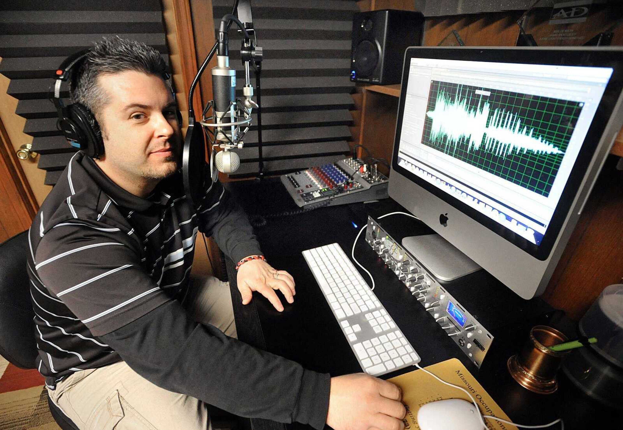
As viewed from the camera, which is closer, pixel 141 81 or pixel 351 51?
pixel 141 81

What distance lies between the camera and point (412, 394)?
2.02 feet

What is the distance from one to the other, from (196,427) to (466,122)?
1.01m

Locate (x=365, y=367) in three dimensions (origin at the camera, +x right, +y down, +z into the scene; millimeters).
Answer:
(106, 302, 654)

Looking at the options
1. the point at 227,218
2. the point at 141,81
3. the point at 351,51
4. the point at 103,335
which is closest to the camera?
the point at 103,335

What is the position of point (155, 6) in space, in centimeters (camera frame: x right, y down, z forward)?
(-61, -82, 130)

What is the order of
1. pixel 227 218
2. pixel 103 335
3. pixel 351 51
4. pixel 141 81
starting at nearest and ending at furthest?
pixel 103 335 < pixel 141 81 < pixel 227 218 < pixel 351 51

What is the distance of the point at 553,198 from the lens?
0.58m

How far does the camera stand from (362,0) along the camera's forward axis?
145cm

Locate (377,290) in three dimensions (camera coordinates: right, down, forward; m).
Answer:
(0.17, 0.20, 0.86)

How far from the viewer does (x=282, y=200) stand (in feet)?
4.42

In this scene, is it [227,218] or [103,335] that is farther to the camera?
[227,218]

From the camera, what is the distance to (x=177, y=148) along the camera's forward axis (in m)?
0.92

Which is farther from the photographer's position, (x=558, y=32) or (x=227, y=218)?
(x=227, y=218)

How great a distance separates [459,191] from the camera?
0.80m

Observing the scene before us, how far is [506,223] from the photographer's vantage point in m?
0.68

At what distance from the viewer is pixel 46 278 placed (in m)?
0.65

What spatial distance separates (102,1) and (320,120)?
977 millimetres

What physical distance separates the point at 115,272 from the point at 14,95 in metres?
1.21

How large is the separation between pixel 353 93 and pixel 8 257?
1444mm

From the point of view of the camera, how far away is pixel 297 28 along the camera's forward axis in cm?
143

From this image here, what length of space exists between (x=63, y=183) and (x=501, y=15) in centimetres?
126

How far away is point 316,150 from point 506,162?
1.08 meters
